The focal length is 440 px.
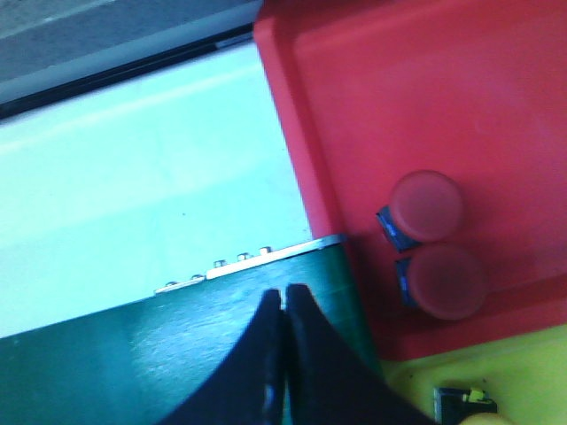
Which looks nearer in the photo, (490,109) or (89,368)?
(89,368)

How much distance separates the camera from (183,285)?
24.7 cm

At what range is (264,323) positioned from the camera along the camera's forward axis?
92 millimetres

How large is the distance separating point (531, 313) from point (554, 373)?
55 millimetres

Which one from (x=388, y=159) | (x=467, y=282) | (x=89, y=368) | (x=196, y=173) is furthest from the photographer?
(x=196, y=173)

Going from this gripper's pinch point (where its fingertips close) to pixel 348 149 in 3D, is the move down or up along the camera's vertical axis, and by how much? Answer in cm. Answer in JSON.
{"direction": "up", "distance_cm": 7.0}

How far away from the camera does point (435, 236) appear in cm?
22.3

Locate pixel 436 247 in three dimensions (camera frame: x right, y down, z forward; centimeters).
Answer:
(7.9, 2.3, 22.2)

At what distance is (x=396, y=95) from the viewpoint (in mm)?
317

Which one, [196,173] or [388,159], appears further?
[196,173]

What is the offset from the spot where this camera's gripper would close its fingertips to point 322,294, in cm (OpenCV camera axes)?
(1.9, 1.8, 11.8)

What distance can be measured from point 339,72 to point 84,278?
9.65 inches

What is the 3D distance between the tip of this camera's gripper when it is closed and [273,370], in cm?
4.1

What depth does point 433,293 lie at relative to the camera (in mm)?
219

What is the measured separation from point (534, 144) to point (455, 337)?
14.2 cm

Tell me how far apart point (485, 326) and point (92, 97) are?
327 mm

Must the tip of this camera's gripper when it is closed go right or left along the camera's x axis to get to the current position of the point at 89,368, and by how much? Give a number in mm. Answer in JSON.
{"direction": "left", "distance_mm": 109}

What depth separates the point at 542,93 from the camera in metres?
0.301

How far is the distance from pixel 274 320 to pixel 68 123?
321 mm

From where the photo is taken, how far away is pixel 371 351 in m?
0.232

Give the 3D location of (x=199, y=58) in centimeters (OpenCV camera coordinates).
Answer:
(-6.4, -11.3, 34.5)

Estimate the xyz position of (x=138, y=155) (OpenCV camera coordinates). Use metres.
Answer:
(-0.110, -0.036, 0.339)

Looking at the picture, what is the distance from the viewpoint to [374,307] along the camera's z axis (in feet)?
0.958

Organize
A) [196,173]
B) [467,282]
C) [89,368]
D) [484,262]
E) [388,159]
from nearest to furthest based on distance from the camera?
1. [467,282]
2. [89,368]
3. [484,262]
4. [388,159]
5. [196,173]

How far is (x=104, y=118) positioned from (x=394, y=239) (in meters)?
0.242

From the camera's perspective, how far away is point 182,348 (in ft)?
0.784
